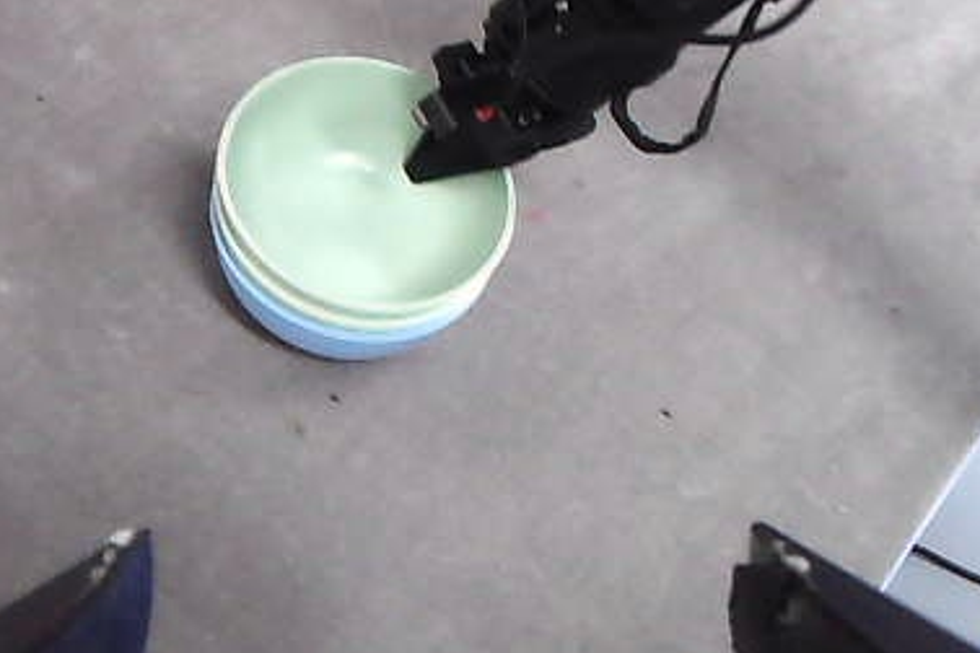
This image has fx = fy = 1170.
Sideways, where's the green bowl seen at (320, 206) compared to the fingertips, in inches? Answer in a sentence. The left-right offset of the green bowl seen at (320, 206) with respect to the end effector is 2.4 in to the left.
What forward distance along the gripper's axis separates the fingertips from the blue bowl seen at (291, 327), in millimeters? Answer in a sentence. Looking down the gripper's axis, the fingertips are behind the blue bowl seen at (291, 327) by 393 mm.
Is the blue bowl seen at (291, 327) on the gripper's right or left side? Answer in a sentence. To reach the blue bowl seen at (291, 327), the hand has to go left.
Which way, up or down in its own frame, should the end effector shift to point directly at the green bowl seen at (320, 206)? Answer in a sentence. To aim directly at the green bowl seen at (320, 206), the end effector must shift, in its own frame, down.
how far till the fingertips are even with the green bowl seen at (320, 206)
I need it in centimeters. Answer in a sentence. In the gripper's forward direction, the gap from the tips to the green bowl seen at (320, 206) measures 43.7 cm.
